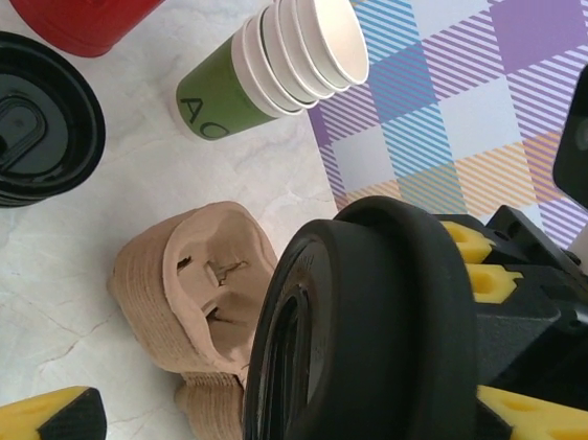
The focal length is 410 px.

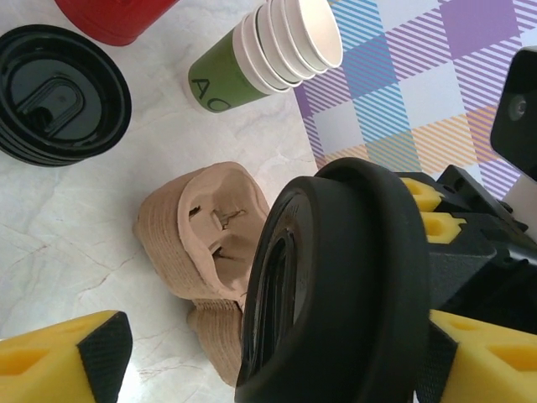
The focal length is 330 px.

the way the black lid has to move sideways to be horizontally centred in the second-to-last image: right.
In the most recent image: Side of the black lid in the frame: left.
